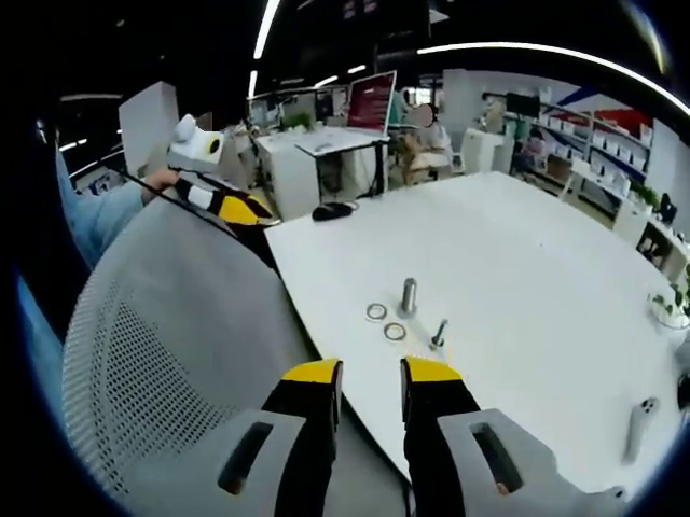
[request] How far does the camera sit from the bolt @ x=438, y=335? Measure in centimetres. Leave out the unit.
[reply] 29.6
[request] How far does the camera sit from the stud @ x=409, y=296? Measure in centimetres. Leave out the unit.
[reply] 32.2
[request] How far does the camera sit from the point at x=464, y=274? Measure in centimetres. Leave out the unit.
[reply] 41.4
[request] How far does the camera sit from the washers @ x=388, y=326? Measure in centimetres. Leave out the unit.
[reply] 33.6
